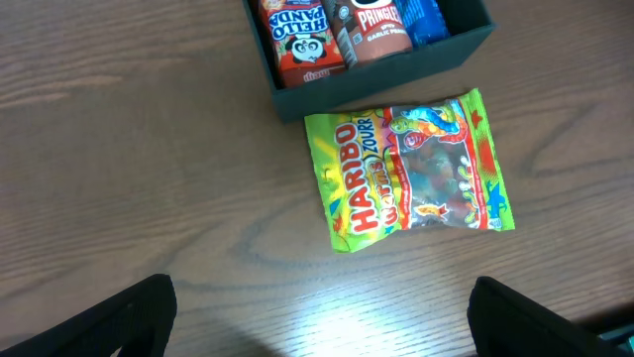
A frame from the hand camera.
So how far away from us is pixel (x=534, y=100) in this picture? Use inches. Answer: 13.4 inches
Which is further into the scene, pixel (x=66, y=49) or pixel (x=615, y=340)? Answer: pixel (x=66, y=49)
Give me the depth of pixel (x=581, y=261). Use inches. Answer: 12.6 inches
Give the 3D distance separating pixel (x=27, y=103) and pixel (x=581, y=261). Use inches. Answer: 23.9 inches
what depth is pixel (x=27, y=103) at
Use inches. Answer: 13.7 inches
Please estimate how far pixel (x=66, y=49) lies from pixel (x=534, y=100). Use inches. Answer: 20.3 inches
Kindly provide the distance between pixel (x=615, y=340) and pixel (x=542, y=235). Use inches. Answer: 4.4 inches
